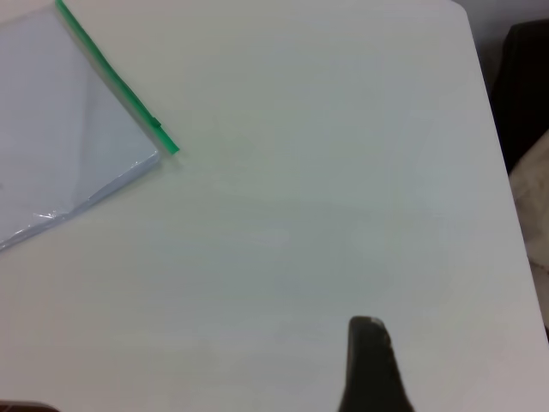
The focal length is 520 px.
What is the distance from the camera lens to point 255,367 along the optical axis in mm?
455

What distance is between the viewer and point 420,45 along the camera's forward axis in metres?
0.668

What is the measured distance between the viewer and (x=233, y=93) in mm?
614

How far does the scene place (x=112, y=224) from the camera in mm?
519

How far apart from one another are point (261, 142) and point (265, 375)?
0.252m

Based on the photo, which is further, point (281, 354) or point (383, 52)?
point (383, 52)

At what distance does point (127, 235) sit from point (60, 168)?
0.109 meters

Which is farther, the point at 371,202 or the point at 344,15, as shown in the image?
the point at 344,15

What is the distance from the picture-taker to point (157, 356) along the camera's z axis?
0.456m

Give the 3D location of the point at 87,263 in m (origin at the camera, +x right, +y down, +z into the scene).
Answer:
(-0.172, 0.050, 0.498)

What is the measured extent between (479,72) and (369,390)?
2.092 feet

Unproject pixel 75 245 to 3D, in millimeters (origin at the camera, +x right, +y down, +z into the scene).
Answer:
(-188, 34, 506)

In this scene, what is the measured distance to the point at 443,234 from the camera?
1.739ft

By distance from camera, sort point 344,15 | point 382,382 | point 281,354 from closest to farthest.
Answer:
point 382,382, point 281,354, point 344,15

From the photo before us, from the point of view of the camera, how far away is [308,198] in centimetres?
54.4

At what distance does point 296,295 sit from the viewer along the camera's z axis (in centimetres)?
49.0

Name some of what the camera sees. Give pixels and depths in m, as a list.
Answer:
- bag [59,130]: 0.573 m

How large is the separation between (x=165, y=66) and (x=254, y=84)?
4.29 inches
